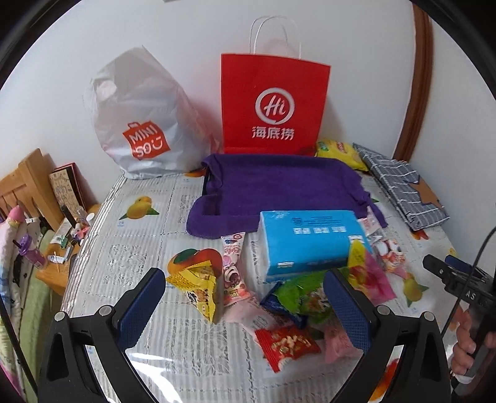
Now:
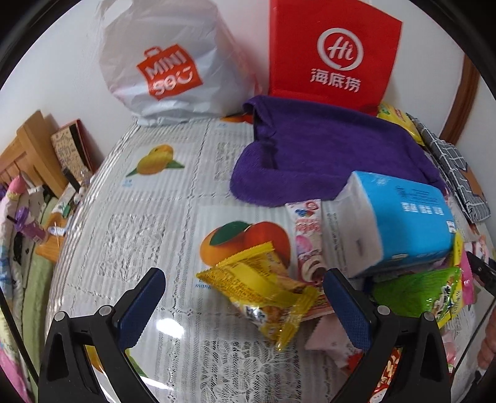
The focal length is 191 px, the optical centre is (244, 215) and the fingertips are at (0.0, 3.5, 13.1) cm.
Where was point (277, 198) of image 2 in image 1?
[216, 233]
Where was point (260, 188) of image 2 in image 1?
[204, 228]
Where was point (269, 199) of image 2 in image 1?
[210, 235]
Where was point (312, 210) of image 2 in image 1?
[236, 239]
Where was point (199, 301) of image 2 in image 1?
[166, 295]
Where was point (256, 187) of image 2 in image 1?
[202, 227]
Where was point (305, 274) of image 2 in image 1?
[226, 277]
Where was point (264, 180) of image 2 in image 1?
[207, 223]
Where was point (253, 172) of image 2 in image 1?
[200, 218]
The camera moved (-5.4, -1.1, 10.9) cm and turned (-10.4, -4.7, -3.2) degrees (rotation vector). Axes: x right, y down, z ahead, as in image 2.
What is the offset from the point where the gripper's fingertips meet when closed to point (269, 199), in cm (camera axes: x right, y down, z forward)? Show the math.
Match in image 1: (210, 235)
Lens distortion: small
With the camera's turn undone = (210, 235) rotated by (10.4, 4.7, 3.2) degrees = (226, 199)
Shift in x = 226 − 269 = -43 px
Pixels from centre = 226 − 244 = -18 px
Depth = (focal length × move right − pixels from centre × move ahead) / shift = (191 × (-5.4) − (-18) × 10.9) / (-43) = (-1031.4 − (-196.2)) / (-43) = -835.2 / (-43) = 19.4 cm
Right of the camera = (x − centre x) × depth / focal length = (269 − 244) × 19.4 / 191 = 2.5 cm
Down from the camera = (y − centre y) × depth / focal length = (199 − 215) × 19.4 / 191 = -1.6 cm
Offset = (right, down, depth) − fingertips = (2.5, -1.6, 19.4) − (0.0, 3.5, 13.1) = (2.5, -5.1, 6.3) cm
Is that point where the fingertips would close? no
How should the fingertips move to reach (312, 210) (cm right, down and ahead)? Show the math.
Match in image 1: (236, 239)
Lens distortion: small
With the camera's turn undone = (236, 239) rotated by (10.4, 4.7, 3.2) degrees = (251, 204)
Shift in x = 251 − 312 = -61 px
Pixels from centre = 251 − 244 = 7 px
Depth = (focal length × move right − pixels from centre × move ahead) / shift = (191 × (-5.4) − 7 × 10.9) / (-61) = (-1031.4 − 76.3) / (-61) = -1107.7 / (-61) = 18.2 cm
Right of the camera ≈ 6.7 cm
Down from the camera ≈ -0.5 cm
Offset = (right, down, depth) − fingertips = (6.7, -0.5, 18.2) − (0.0, 3.5, 13.1) = (6.7, -4.0, 5.1) cm
Is that point where the fingertips would close? no
